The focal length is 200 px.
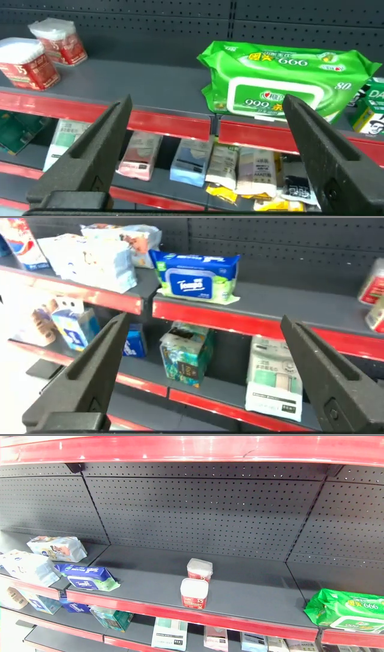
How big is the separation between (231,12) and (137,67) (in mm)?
264

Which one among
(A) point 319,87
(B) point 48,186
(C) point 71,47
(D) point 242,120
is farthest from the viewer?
(C) point 71,47

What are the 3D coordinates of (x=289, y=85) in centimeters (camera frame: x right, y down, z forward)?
(11.9, -2.7, 24.2)

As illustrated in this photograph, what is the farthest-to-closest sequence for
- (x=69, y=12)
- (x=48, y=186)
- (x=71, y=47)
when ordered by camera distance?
(x=69, y=12) → (x=71, y=47) → (x=48, y=186)

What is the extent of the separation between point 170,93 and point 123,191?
469mm

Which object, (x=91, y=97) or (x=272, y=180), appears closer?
(x=91, y=97)

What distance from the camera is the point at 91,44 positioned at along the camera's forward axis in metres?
0.534

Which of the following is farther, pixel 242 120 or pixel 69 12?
pixel 69 12

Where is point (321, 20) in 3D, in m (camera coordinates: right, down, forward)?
(0.297, -0.199, 0.456)

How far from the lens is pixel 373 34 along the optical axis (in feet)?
1.493

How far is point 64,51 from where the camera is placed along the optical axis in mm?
425

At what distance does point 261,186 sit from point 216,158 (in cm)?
16.3

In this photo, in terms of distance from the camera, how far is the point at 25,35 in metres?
0.621

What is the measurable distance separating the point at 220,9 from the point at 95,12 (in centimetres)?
35.5

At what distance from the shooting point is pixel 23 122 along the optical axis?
2.503 ft

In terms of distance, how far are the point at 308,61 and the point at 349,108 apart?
0.480 feet

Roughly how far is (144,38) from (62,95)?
27.0 cm

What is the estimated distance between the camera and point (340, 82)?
0.753 feet

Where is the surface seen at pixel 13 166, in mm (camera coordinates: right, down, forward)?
(-659, 221, 734)

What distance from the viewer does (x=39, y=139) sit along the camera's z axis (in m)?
0.805

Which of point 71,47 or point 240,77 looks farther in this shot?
point 71,47

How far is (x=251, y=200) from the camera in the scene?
0.635 m

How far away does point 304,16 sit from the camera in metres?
0.456
